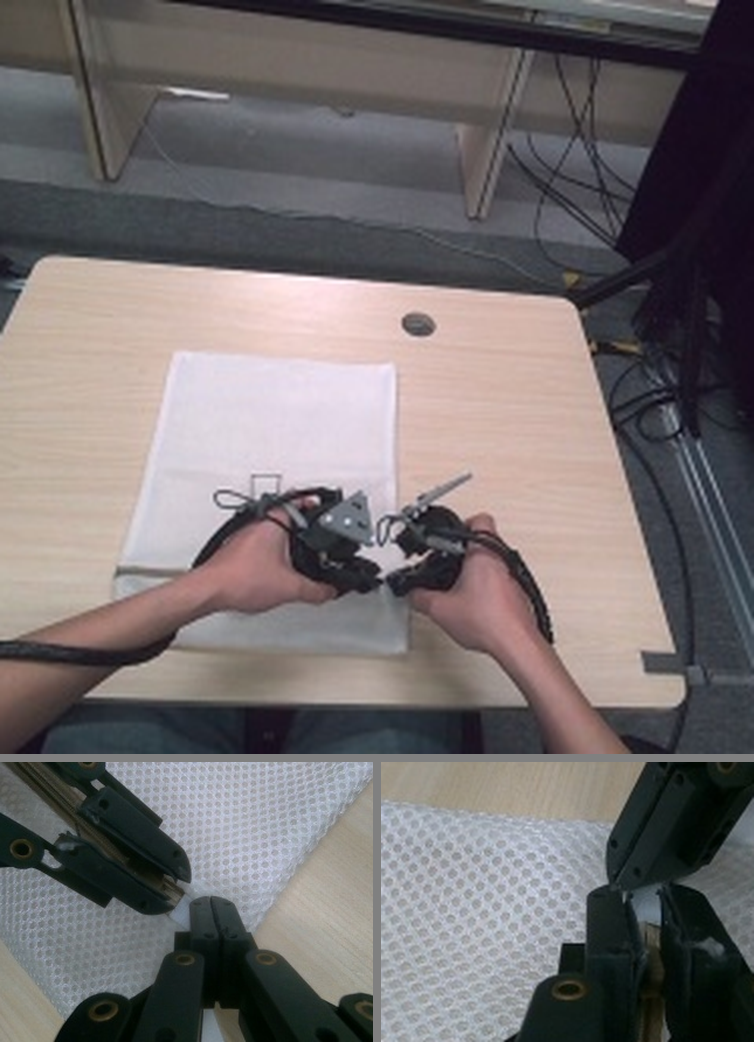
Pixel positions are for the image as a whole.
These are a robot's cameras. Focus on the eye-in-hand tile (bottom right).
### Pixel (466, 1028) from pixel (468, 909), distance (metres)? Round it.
roughly 0.03 m

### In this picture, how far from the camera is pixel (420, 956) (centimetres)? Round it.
About 12 cm.

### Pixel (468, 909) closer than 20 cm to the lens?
Yes

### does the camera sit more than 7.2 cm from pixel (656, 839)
Yes

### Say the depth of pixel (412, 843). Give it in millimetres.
Close to 136 mm.

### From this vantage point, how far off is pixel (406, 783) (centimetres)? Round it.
I'd say 15 cm.

